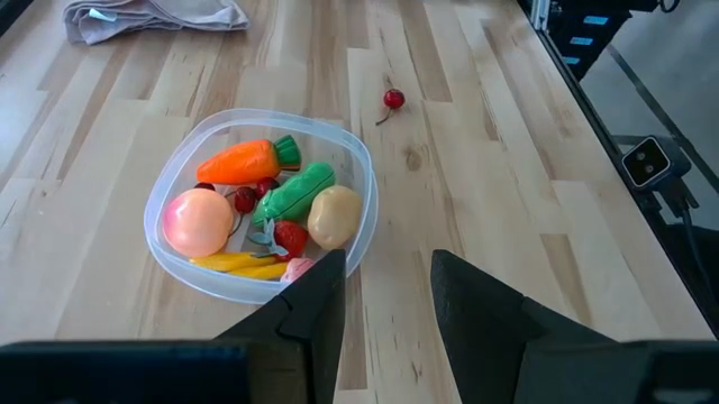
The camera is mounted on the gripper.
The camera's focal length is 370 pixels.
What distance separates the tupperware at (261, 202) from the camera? 314 millimeters
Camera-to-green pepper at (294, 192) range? 317 millimeters
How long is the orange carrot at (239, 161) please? 91 millimeters
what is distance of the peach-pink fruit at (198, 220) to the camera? 278 millimeters
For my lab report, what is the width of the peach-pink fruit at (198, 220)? 54 millimeters
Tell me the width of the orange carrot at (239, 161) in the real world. 39 millimeters
